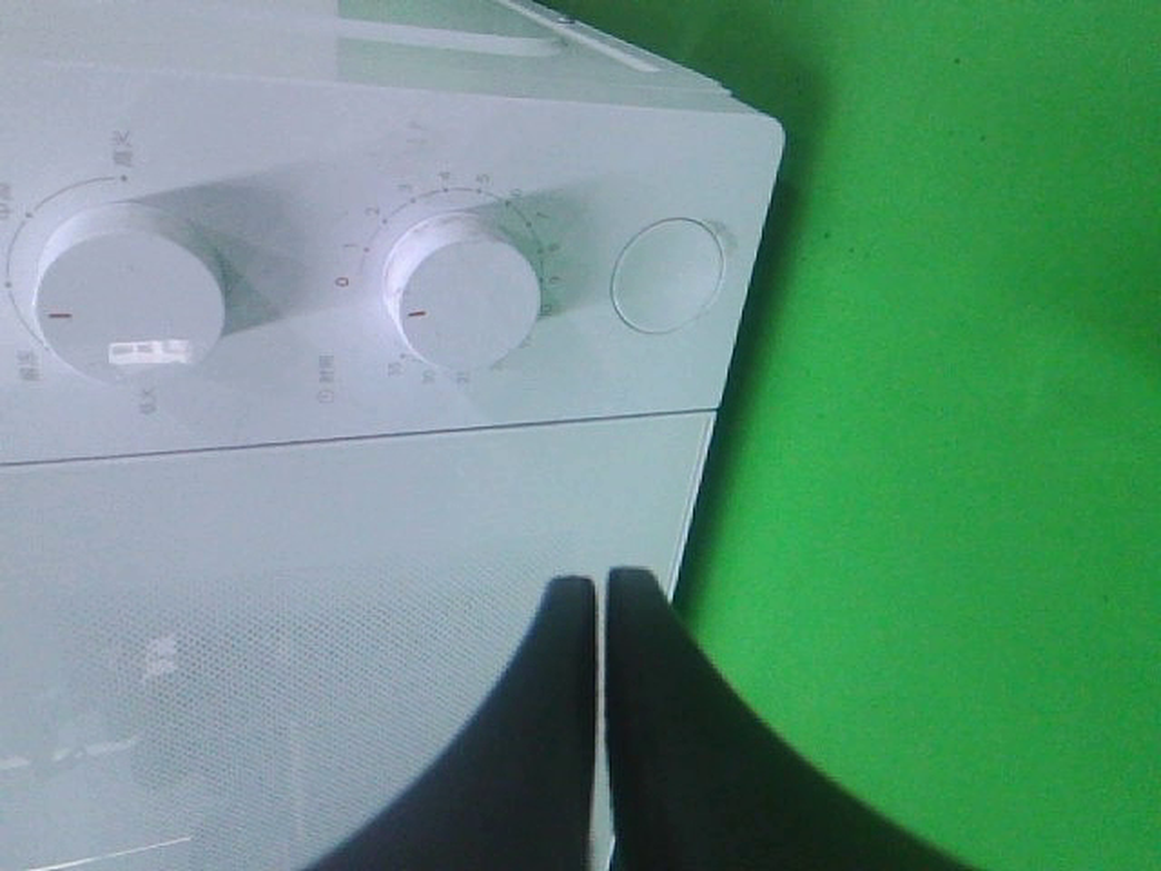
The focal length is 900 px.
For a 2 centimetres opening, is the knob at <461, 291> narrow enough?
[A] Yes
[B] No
[B]
